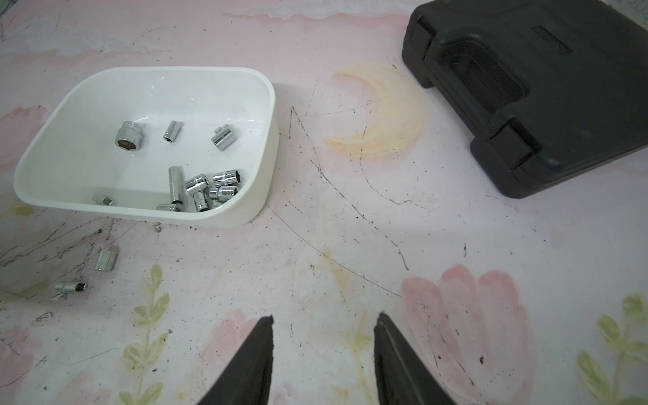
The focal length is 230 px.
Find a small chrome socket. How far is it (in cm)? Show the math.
Pixel: (129, 134)
Edge pixels: (124, 149), (134, 122)
Apparent size = √((134 - 124)² + (149 - 122)²) = 29 px
Physical size ≈ 3.5 cm
Distance = focal length · physical size / apparent size = 230 · 3.5 / 29 = 27.8 cm
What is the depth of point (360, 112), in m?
0.297
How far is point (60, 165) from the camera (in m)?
0.249
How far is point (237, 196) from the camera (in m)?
0.187
